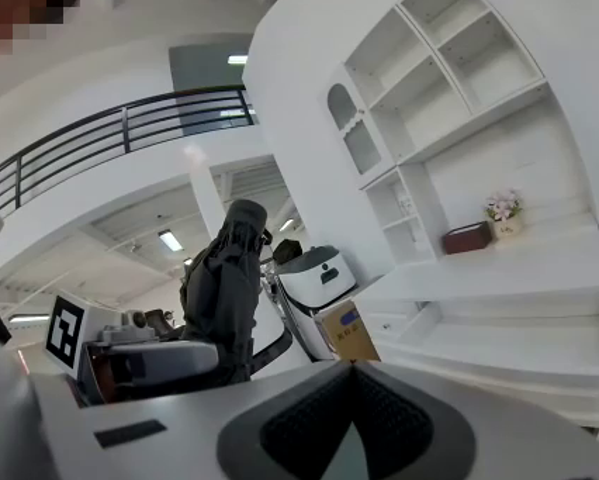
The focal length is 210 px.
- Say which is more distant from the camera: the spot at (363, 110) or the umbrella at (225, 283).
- The spot at (363, 110) is the farther one.
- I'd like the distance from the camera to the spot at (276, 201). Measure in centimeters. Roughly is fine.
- Roughly 451 centimeters from the viewpoint.
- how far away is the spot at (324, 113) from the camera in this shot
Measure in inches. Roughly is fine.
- The depth is 47 inches.
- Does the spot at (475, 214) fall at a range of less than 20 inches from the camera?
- No
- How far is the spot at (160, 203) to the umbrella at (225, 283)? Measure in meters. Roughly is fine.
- Close to 3.30 meters.
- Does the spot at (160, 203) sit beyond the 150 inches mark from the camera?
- No
